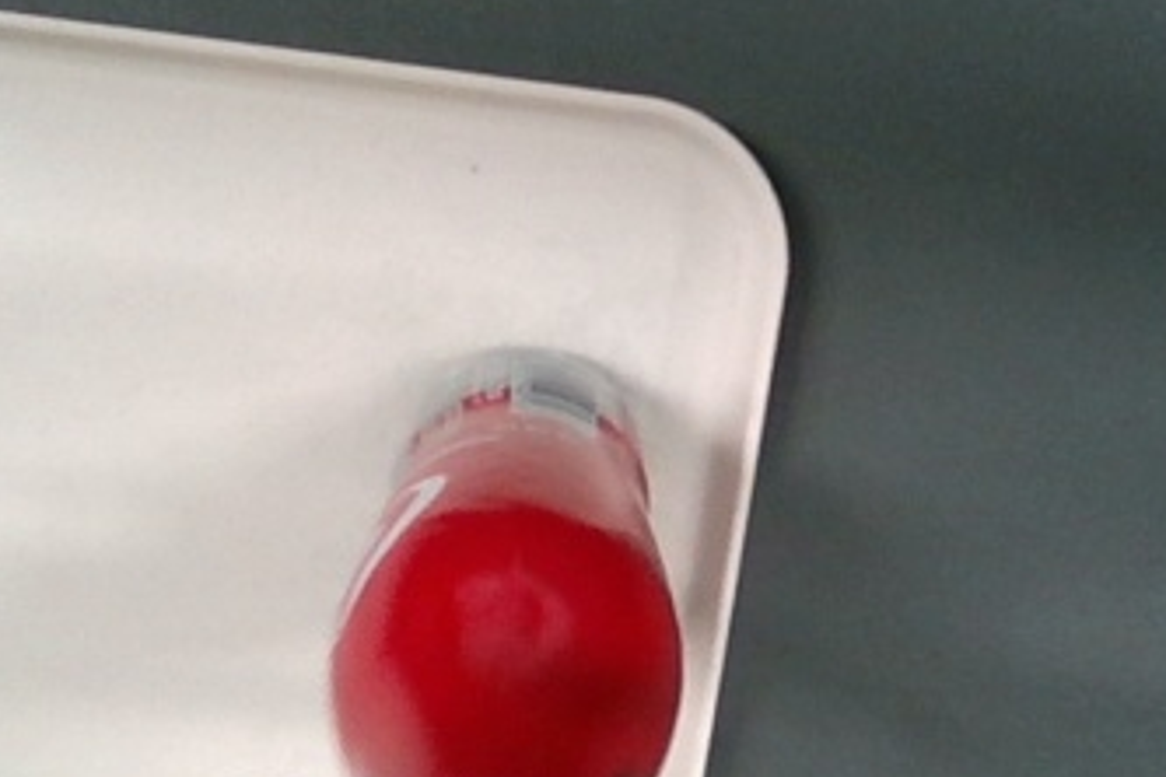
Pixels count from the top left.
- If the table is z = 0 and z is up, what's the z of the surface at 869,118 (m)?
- Approx. 0.000 m.
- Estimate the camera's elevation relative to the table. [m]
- Approx. 0.307 m.
